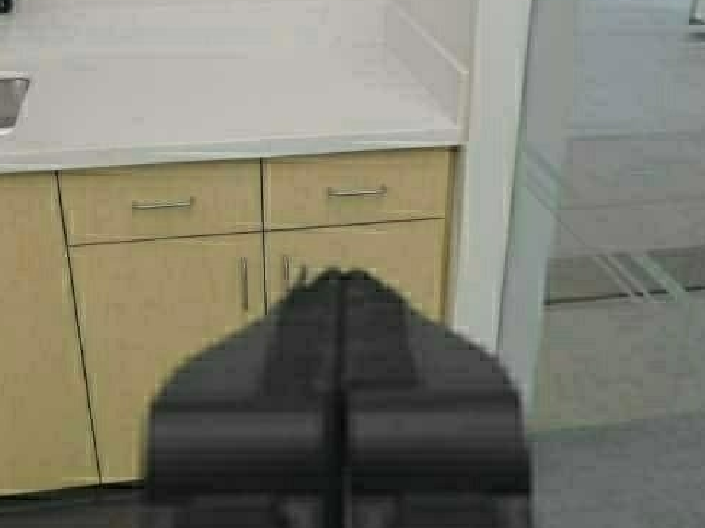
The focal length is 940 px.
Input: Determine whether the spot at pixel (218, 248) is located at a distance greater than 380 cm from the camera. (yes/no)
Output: No.
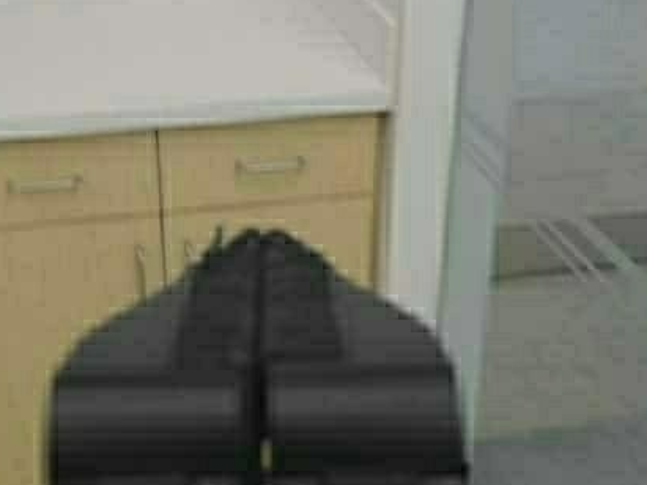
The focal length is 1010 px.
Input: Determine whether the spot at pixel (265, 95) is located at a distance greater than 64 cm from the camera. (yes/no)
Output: Yes.
